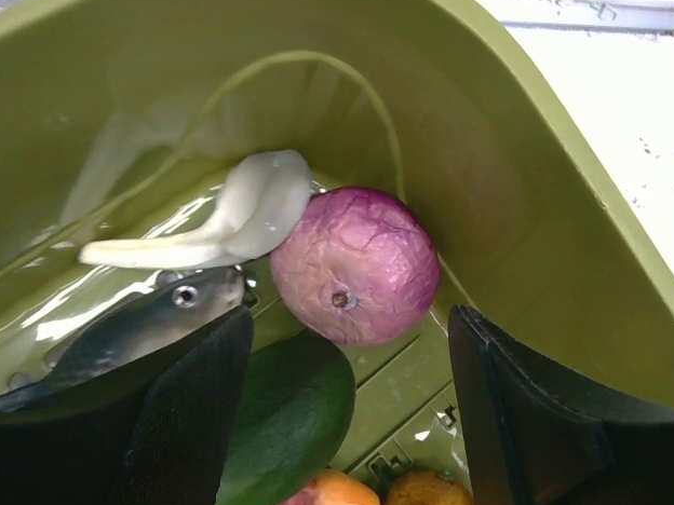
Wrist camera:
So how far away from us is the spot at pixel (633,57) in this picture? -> 329 mm
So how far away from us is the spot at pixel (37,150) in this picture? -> 140 mm
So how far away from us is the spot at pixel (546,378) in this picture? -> 84 mm
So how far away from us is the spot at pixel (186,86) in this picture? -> 154 mm
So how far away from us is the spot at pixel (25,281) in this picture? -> 206 mm
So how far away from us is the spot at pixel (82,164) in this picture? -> 160 mm
